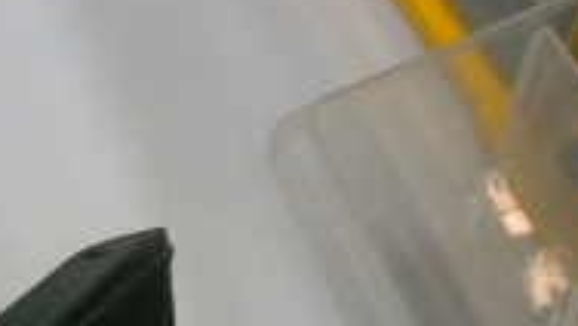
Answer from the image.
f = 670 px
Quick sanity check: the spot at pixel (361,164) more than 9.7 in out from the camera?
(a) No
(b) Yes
a
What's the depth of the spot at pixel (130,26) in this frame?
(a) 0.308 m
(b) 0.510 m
a
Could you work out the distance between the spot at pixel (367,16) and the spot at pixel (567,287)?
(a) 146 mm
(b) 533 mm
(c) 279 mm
a
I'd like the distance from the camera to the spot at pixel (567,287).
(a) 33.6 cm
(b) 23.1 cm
b
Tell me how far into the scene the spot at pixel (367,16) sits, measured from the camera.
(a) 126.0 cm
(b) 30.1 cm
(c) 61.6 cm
b
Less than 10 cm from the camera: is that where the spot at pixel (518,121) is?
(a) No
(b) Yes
a
